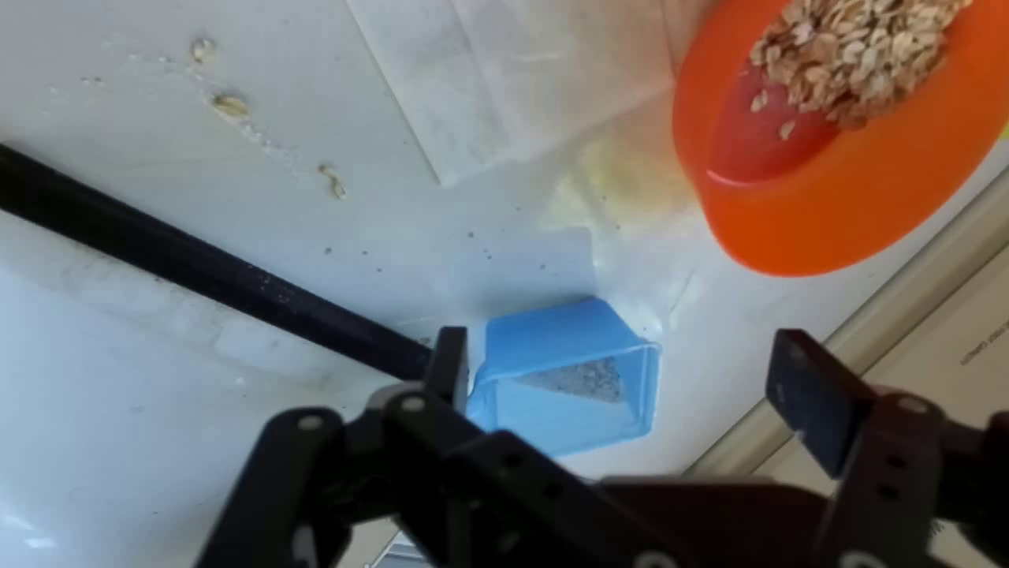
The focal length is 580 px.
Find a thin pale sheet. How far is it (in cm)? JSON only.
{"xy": [572, 54], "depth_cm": 20.3}
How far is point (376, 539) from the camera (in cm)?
26.5
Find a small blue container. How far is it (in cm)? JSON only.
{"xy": [565, 385], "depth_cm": 28.5}
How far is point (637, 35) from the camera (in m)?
0.20
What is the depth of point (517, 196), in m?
0.23
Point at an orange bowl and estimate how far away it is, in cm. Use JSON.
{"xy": [807, 214], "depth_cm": 24.4}
